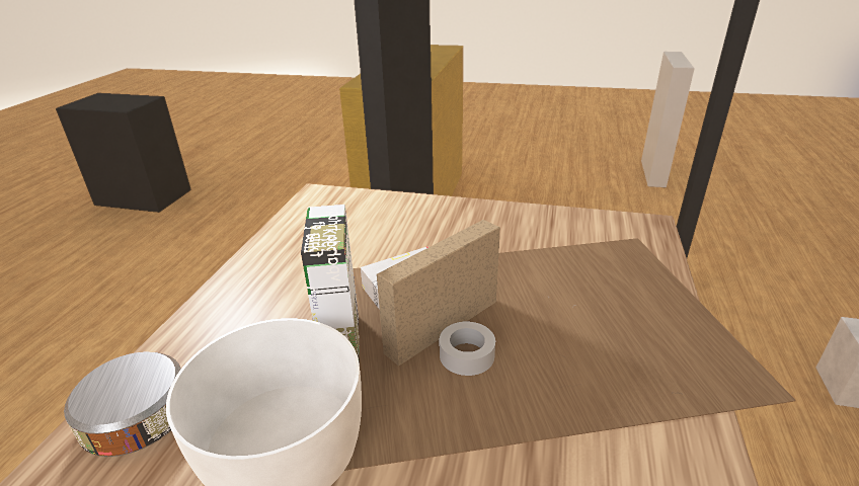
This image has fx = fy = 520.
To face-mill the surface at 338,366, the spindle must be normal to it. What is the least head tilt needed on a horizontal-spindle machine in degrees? 6
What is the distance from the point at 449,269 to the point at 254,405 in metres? 0.202
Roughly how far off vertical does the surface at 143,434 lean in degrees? 0
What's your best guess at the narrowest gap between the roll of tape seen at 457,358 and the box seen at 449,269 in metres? 0.007
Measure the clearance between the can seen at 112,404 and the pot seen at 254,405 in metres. 0.027
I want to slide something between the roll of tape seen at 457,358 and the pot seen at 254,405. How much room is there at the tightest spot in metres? 0.088
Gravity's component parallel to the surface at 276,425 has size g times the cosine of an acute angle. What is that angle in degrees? 90
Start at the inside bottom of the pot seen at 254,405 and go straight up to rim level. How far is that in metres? 0.068
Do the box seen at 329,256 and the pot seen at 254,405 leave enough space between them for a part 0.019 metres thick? No.
